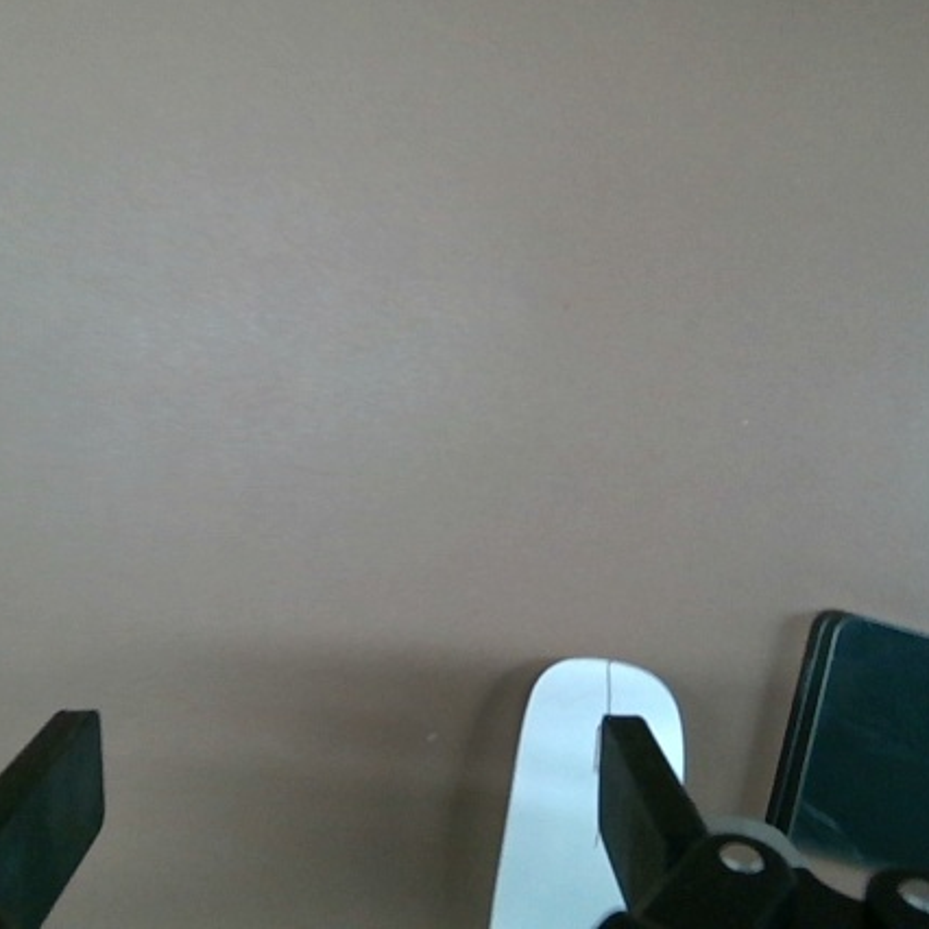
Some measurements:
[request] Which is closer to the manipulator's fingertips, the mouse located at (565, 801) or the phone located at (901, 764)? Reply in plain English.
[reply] The hand is nearer to either the mouse located at (565, 801) or the phone located at (901, 764), and that one is the mouse.
